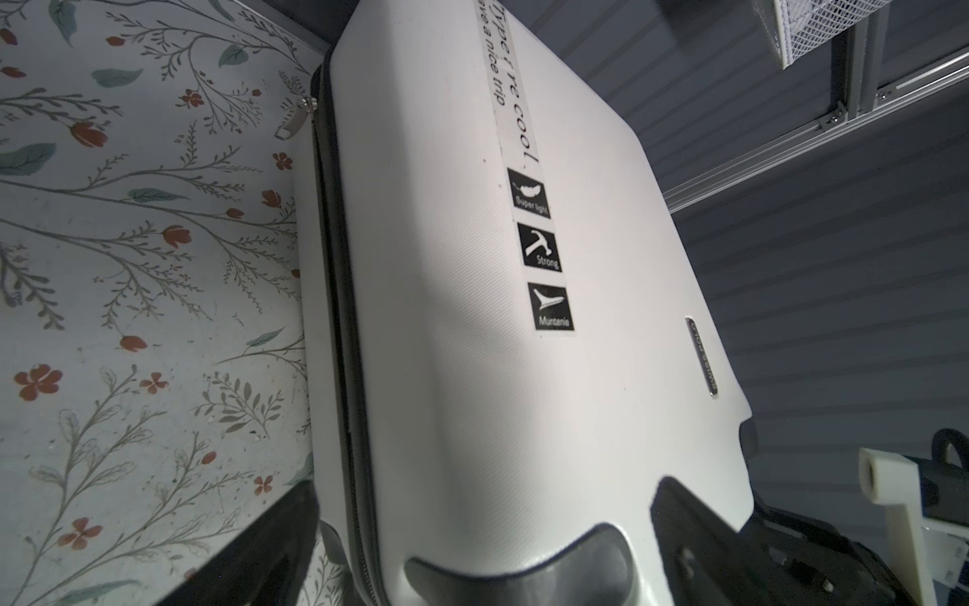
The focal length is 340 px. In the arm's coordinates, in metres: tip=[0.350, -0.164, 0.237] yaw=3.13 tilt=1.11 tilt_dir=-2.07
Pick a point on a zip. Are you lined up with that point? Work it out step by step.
Zip: at (336, 263)
Where the gripper would land if it went straight down: (265, 489)
Gap right in the image: about -0.019 m (as if seen from straight overhead; perspective puts the point's pixel right of the landing spot)
Gap up in the image: about 0.112 m
Image right, in the arm's axes = (cos(yaw), sin(yaw)) = (cos(3.13), sin(3.13)) = (-1.000, 0.012)
Image up, in the arm's axes = (-sin(yaw), cos(yaw)) = (-0.012, -1.000)
Move = gap right * image right + gap up * image up = -0.019 * (-1.000, 0.012) + 0.112 * (-0.012, -1.000) = (0.018, -0.112) m
Goal = tip + move = (0.350, -0.164) + (0.018, -0.112) = (0.368, -0.276) m
Length of the move = sqrt(0.018^2 + (-0.112)^2) = 0.113 m
Lined up (within 0.02 m)? 0.113 >= 0.02, so no
